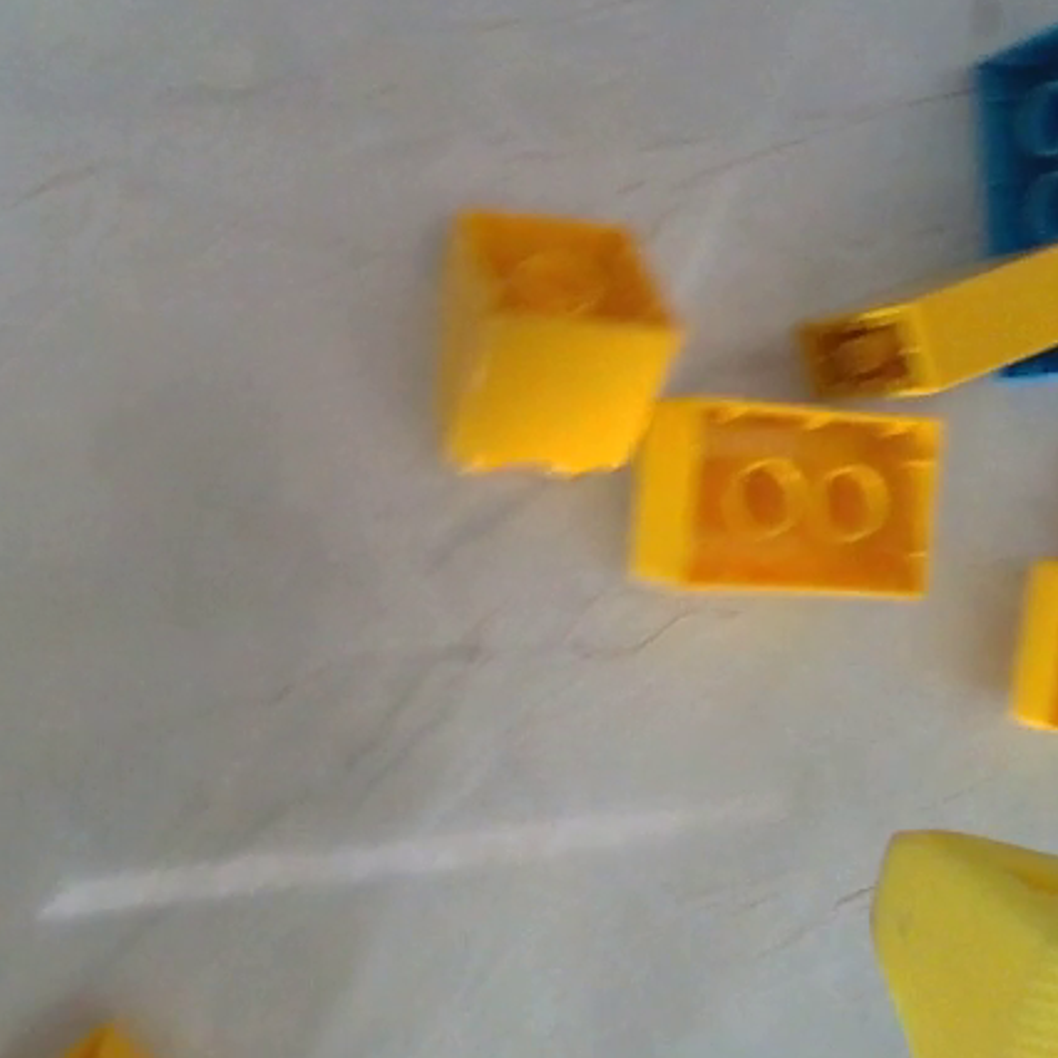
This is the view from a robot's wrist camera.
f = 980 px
narrower than 7 cm, the yellow lego brick seen at 761,497? Return JSON. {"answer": true}
The yellow lego brick seen at 761,497 — how long is it (centimeters)? Return JSON. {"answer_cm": 5.1}
